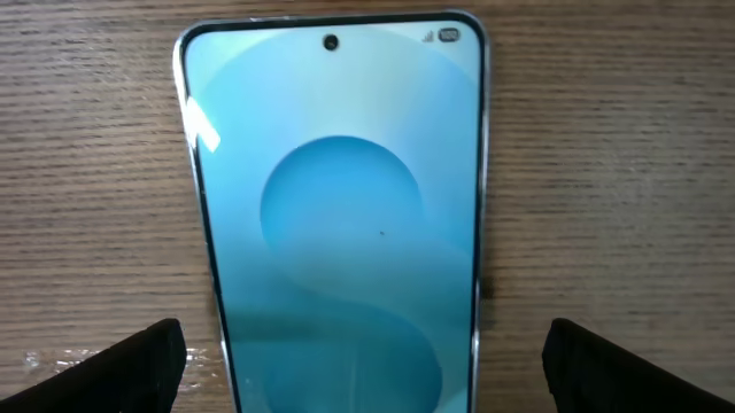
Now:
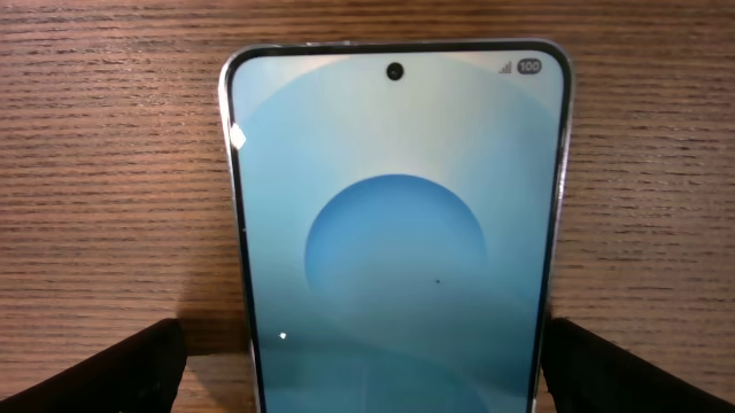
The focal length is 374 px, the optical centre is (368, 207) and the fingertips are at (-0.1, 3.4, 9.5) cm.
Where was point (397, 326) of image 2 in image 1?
[347, 276]
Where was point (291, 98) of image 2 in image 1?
[239, 69]
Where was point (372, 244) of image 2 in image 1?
[320, 202]
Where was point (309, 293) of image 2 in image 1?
[266, 250]
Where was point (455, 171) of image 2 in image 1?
[388, 132]
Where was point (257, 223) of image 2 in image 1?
[216, 186]
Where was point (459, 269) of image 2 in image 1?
[400, 220]
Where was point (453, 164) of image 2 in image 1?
[386, 126]
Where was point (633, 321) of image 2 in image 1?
[563, 268]
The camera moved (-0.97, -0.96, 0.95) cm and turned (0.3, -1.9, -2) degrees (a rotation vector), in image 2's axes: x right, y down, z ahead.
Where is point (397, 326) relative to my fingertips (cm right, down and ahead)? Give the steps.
Same point in image 1: (347, 276)
Lens distortion: small
With the camera's turn undone = (347, 276) rotated by (-0.3, 1.9, 2) degrees = (357, 277)
Disparity in y = 277 − 326 = -49 px
Pixels from centre = 277 − 207 = 70 px
Depth = (focal length × move down − pixels from centre × move ahead) / disparity = (374 × (-0.96) − 70 × 0.95) / (-49) = (-359.04 − 66.5) / (-49) = -425.54 / (-49) = 8.7 cm
Right of the camera = (x − centre x) × depth / focal length = (397 − 368) × 8.7 / 374 = 0.7 cm
Down from the camera = (y − centre y) × depth / focal length = (326 − 207) × 8.7 / 374 = 2.8 cm
From the fingertips = (right, down, depth) − fingertips = (0.7, 2.8, 8.7) − (-0.1, 3.4, 9.5) = (0.8, -0.6, -0.8) cm
Between the fingers? yes
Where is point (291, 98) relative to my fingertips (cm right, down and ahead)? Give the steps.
Same point in image 1: (239, 69)
Lens distortion: small
With the camera's turn undone = (239, 69) rotated by (-0.3, 1.9, 2) degrees = (258, 69)
Disparity in x = 258 − 291 = -33 px
Pixels from centre = 258 − 368 = -110 px
Depth = (focal length × move right − pixels from centre × move ahead) / disparity = (374 × (-0.97) − (-110) × 0.95) / (-33) = (-362.78 − (-104.5)) / (-33) = -258.28 / (-33) = 7.8 cm
Right of the camera = (x − centre x) × depth / focal length = (291 − 368) × 7.8 / 374 = -1.6 cm
Down from the camera = (y − centre y) × depth / focal length = (98 − 207) × 7.8 / 374 = -2.3 cm
From the fingertips = (right, down, depth) − fingertips = (-1.6, -2.3, 7.8) − (-0.1, 3.4, 9.5) = (-1.5, -5.7, -1.7) cm
Between the fingers? no
